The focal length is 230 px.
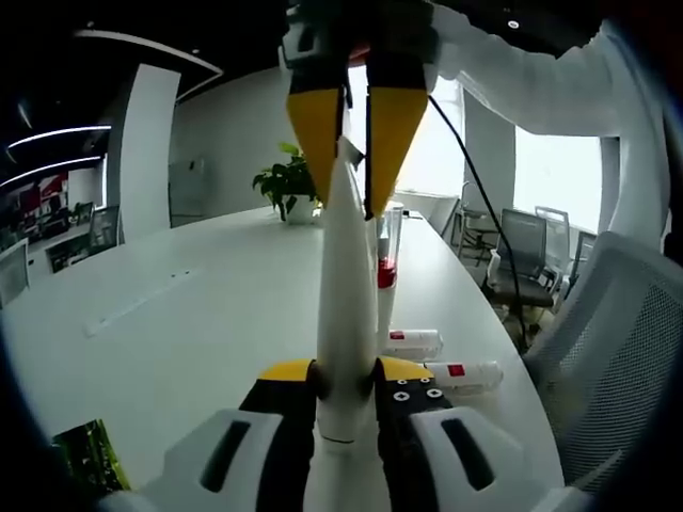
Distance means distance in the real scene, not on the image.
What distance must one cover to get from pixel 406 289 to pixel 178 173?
3634 millimetres

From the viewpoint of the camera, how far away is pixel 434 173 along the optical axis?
7.062 ft

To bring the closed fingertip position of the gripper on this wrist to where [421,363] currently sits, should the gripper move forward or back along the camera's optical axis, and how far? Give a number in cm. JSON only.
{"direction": "forward", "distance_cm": 8.9}

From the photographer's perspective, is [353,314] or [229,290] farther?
[229,290]

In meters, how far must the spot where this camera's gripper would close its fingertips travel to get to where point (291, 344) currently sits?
0.138

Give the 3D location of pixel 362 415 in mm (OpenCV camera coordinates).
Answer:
(9, 82, 95)

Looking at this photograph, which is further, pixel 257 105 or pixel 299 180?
pixel 257 105

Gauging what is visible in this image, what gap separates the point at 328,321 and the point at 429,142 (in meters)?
2.512

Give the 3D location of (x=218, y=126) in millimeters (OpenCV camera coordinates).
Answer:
(-1795, -1830, 2413)

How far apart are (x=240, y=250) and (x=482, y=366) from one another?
58.6 cm

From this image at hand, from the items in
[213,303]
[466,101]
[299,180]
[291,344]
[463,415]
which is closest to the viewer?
[463,415]

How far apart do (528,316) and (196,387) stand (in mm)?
2059

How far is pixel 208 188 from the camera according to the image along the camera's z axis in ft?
8.772

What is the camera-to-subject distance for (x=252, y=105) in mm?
2268

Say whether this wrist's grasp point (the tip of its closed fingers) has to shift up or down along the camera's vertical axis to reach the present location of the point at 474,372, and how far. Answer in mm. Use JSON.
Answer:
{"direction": "down", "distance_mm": 58}

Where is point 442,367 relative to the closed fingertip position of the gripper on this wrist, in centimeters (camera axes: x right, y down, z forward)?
(9.1, 5.1, 4.9)

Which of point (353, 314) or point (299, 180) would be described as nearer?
point (353, 314)

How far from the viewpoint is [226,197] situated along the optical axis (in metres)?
2.656

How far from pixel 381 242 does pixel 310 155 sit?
0.250 ft

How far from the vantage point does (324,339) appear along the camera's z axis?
0.081 metres

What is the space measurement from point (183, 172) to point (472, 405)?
3.744 metres

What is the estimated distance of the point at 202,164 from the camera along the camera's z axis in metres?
2.504

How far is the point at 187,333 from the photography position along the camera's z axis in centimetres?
22.3

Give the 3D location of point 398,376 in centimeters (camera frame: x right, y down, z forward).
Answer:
(2.3, 5.2, 8.6)

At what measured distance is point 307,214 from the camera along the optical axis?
0.929 m

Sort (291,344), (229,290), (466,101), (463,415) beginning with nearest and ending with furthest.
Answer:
(463,415) < (291,344) < (229,290) < (466,101)

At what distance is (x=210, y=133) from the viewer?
8.066ft
